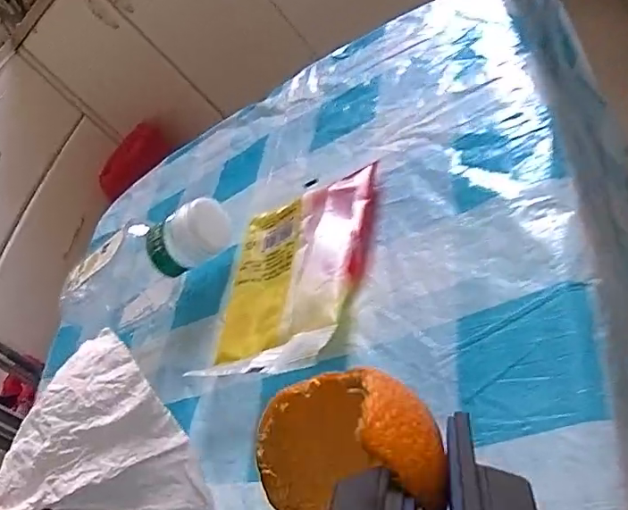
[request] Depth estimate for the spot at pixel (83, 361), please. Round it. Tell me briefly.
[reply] Maybe 0.2 m.
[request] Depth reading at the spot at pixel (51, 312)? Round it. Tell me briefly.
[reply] Depth: 1.4 m.
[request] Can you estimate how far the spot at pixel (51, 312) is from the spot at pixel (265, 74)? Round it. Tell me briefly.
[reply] It's about 0.9 m.
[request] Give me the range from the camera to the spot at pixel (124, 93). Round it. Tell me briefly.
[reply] It's 1.6 m away.
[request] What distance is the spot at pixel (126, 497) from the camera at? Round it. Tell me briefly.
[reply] Looks like 0.2 m.
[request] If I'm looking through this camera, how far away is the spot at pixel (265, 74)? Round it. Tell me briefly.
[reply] Roughly 1.5 m.
